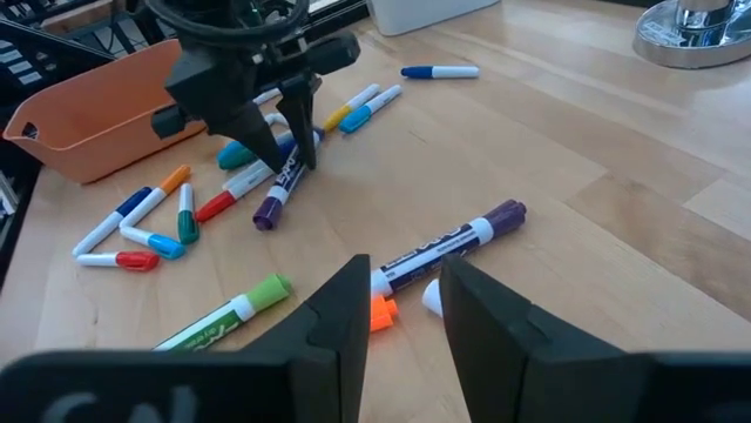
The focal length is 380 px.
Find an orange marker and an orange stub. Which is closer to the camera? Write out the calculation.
Orange marker: pixel (157, 194), depth ≈ 37.7 cm
Orange stub: pixel (384, 310), depth ≈ 22.2 cm
Comparison: 22.2 < 37.7
Closer: orange stub
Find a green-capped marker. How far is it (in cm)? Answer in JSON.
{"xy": [189, 233], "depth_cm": 32.1}
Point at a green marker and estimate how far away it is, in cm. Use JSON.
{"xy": [207, 330], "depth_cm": 23.8}
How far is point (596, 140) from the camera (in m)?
0.300
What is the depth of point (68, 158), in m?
0.414
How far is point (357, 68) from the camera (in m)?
0.495
